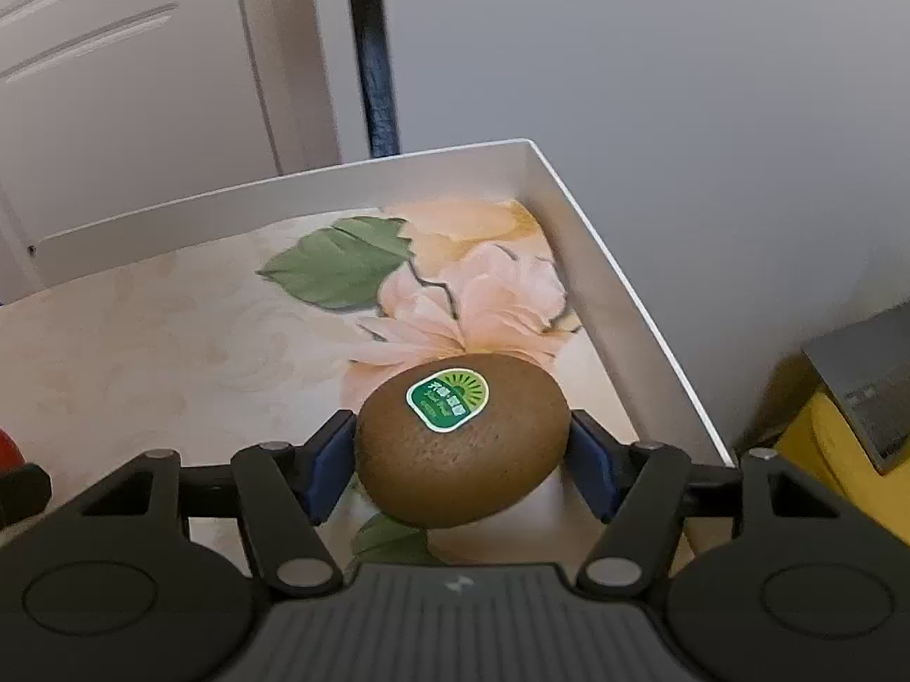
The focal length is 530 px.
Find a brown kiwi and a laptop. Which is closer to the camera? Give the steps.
Brown kiwi: pixel (462, 439), depth ≈ 11.6 cm
Laptop: pixel (902, 384), depth ≈ 50.3 cm
Depths: 11.6 < 50.3
Answer: brown kiwi
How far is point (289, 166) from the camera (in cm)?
112.4
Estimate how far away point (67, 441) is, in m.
0.167
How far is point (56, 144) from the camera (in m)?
0.914
